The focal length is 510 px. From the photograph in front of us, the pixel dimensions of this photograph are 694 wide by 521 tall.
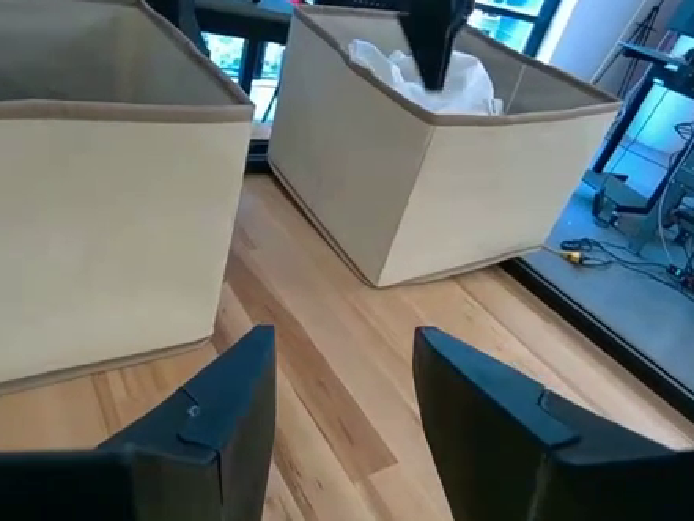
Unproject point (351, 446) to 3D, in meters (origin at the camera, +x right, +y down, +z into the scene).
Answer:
(0.003, 0.140, 0.387)

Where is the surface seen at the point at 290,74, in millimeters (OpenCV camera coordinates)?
(-74, -237, 648)

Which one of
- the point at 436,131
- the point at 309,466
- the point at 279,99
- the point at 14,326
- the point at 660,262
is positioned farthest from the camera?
the point at 660,262

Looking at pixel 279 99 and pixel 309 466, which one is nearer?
pixel 309 466

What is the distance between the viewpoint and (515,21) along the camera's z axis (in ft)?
15.726

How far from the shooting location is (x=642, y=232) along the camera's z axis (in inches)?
144.25

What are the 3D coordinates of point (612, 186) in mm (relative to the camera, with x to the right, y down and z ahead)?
(2055, -575, 4134)

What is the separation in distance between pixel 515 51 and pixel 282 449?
0.611 meters

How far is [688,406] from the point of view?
21.34 inches

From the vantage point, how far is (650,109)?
13.212 feet

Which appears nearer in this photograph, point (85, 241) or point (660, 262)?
point (85, 241)

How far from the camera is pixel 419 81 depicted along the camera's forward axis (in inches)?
24.07

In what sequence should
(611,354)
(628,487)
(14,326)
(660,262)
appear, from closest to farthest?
(628,487) → (14,326) → (611,354) → (660,262)

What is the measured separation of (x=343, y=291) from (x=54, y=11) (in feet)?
1.295

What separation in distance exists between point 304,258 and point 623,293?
2.932 meters

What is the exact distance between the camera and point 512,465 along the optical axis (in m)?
0.070

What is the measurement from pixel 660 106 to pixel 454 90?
13.551ft

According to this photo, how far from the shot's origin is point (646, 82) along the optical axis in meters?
3.855

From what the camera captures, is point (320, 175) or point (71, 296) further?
point (320, 175)

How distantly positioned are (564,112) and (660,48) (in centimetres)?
417.7

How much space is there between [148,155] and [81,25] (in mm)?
293

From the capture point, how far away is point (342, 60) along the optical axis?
54.3 centimetres

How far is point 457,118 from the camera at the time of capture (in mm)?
452
